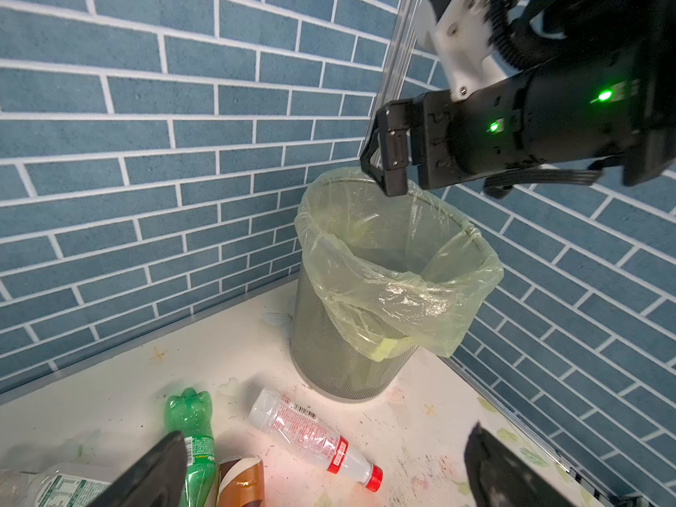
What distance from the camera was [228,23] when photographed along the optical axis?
14.53 inches

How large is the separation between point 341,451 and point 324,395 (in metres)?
0.109

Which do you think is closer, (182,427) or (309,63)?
(182,427)

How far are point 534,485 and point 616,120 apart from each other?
0.167 m

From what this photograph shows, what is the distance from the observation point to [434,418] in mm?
509

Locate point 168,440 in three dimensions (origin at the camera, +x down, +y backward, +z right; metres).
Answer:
(0.052, -0.079, -0.051)

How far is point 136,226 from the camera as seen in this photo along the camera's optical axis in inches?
15.94

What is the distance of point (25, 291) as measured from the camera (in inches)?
13.59

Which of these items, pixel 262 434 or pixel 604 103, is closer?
pixel 604 103

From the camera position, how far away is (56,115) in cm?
29.4

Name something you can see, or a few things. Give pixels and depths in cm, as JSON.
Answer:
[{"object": "red cap", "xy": [374, 479], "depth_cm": 38.6}]

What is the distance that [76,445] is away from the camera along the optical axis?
0.345m

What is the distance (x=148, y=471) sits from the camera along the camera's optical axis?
6.8cm

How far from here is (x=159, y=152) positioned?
381 mm

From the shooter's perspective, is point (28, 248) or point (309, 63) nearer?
point (28, 248)

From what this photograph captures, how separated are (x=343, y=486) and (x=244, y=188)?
47.2cm

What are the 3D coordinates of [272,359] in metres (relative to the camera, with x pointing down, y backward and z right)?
(0.189, -0.518, -0.125)

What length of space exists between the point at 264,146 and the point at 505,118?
39.1 cm
